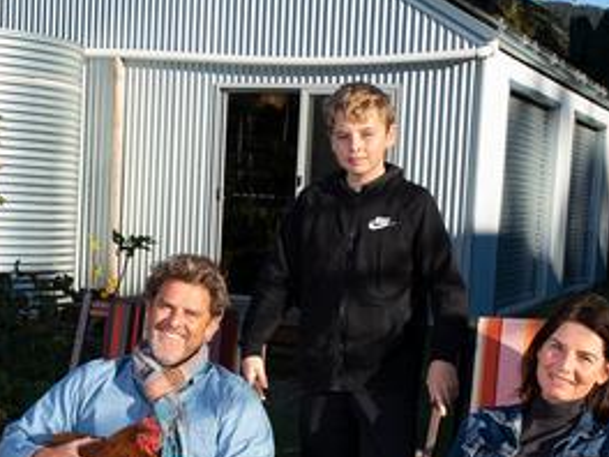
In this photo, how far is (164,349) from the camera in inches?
139

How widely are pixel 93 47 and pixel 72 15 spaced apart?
42cm

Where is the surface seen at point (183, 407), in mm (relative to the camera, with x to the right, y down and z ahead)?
(-337, 499, 3473)

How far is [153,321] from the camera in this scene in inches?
139

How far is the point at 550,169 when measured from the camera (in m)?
16.1

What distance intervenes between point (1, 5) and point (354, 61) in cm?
382

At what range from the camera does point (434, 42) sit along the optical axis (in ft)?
37.4

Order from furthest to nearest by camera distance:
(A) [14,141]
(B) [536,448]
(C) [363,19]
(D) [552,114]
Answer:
(D) [552,114], (C) [363,19], (A) [14,141], (B) [536,448]

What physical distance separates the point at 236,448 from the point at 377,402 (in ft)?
2.01

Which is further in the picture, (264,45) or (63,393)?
(264,45)

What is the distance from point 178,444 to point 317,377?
2.17 ft

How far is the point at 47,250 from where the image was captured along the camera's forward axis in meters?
9.77

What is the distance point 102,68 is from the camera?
39.6 feet

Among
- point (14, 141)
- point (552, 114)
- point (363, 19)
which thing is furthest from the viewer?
point (552, 114)

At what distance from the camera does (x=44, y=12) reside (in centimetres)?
1246

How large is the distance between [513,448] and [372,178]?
37.0 inches

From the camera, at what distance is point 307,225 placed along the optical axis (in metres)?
4.05

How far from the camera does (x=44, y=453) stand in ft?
10.8

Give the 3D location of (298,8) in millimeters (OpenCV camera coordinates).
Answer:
(-66, -2009, 11730)

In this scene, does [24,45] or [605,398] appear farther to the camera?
[24,45]

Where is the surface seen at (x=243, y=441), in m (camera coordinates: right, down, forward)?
(-0.17, 0.59, 3.45)

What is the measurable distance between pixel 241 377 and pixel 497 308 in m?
9.72
